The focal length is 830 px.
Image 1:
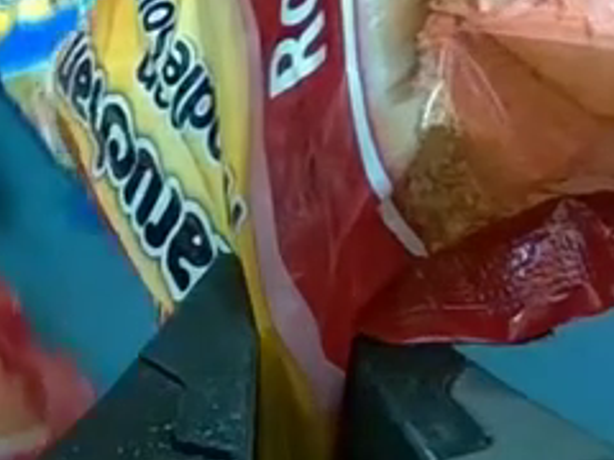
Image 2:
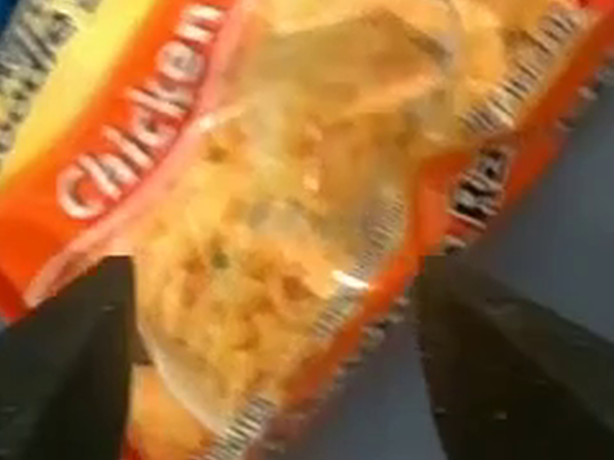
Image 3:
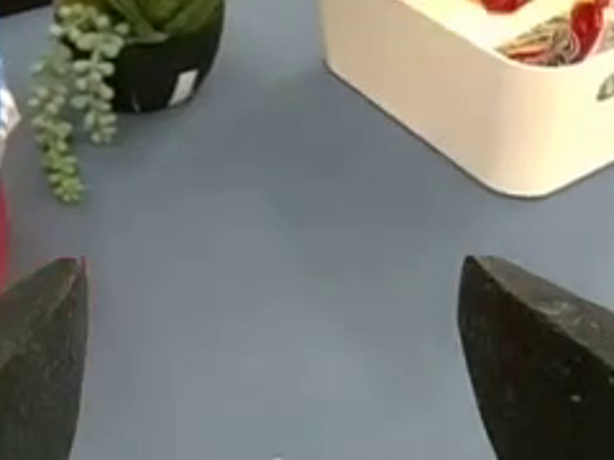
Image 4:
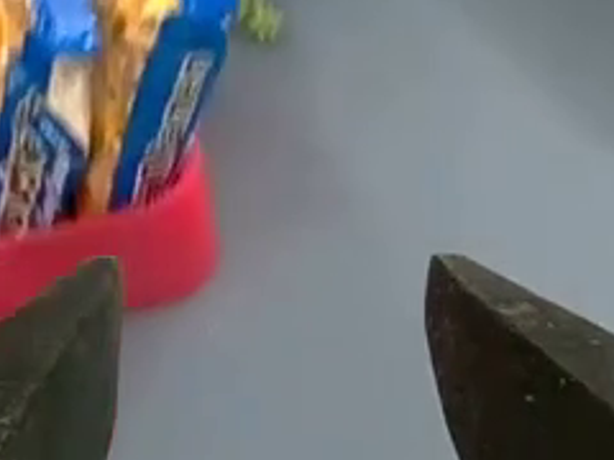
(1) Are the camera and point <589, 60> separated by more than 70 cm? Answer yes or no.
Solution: No
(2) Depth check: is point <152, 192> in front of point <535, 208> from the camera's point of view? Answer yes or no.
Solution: Yes
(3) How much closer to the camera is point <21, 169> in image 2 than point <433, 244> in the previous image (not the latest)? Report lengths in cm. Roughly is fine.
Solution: 25
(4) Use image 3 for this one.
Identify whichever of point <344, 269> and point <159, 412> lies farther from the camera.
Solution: point <344, 269>
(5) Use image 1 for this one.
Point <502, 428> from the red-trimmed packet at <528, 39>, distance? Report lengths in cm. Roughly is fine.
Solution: 4
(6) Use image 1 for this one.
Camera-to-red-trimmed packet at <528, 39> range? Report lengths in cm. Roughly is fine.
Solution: 8
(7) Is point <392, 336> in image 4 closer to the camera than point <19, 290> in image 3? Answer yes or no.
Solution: No
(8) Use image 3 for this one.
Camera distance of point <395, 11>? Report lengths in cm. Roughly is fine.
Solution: 43
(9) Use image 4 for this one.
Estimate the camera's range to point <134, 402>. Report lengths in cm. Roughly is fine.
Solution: 26
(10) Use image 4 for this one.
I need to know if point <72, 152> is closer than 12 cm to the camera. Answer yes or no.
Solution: No
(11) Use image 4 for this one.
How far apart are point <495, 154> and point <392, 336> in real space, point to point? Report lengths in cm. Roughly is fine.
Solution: 8
